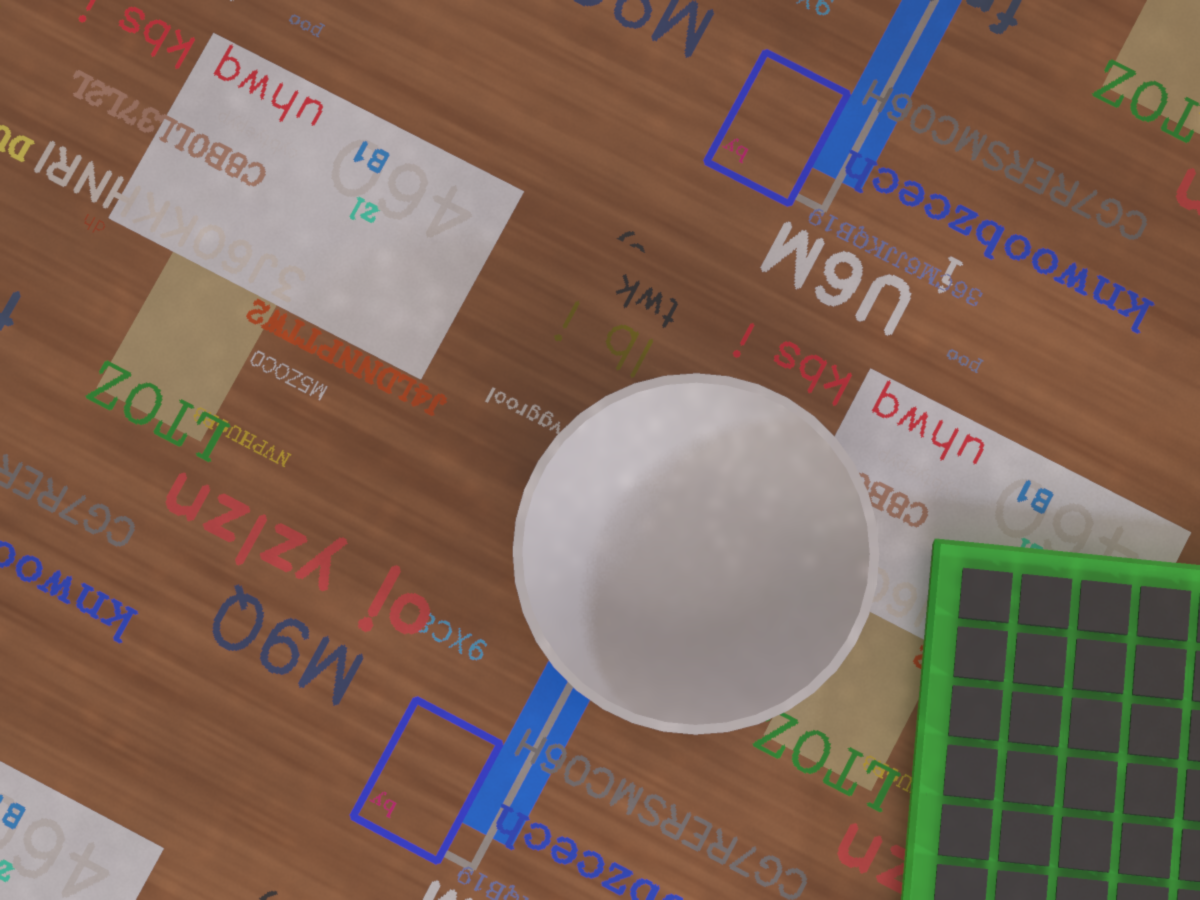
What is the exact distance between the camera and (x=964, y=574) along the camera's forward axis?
1318 mm

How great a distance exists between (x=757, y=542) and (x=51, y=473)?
23.0 cm

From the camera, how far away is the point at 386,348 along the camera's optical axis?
1350 mm

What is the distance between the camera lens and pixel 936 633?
131.8 centimetres

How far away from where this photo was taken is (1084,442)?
134.4 cm

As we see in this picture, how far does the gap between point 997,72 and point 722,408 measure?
15.2 cm

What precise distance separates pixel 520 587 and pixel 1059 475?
0.597ft

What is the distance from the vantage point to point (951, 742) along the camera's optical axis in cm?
131.1

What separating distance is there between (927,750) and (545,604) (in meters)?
0.130

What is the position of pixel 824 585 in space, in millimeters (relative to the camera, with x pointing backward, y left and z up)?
(-1322, -72, -43)

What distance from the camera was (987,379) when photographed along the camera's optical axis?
134.9 cm

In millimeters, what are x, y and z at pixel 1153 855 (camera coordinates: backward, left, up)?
(-1301, -174, -128)

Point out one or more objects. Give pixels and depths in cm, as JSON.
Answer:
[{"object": "bowl", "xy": [696, 553], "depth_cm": 133.3}]

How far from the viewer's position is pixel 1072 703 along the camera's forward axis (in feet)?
4.298

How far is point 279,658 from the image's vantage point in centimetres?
133.0
